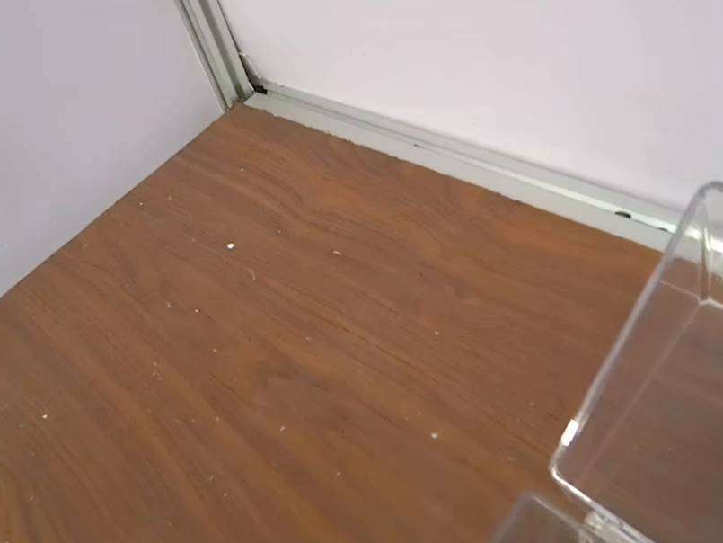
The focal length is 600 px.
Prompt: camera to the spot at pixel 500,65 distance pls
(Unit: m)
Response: around 0.430 m

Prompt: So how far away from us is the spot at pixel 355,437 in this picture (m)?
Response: around 0.344 m

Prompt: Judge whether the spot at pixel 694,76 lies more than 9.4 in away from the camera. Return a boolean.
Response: true

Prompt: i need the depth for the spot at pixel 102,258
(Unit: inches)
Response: around 21.1 in

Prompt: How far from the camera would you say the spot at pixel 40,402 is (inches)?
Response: around 16.7 in

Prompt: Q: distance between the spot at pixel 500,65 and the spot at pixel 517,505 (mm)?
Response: around 272 mm

